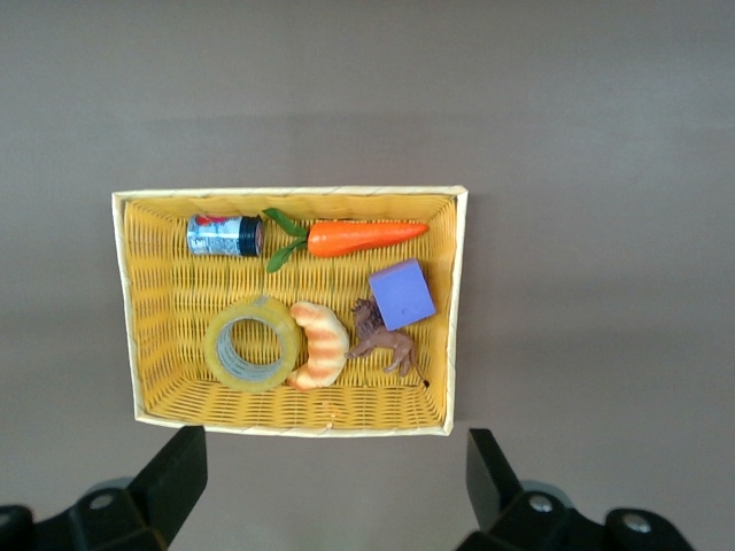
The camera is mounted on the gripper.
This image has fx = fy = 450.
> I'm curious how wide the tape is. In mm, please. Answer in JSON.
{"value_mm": 117}
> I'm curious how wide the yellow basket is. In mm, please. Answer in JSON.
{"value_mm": 384}
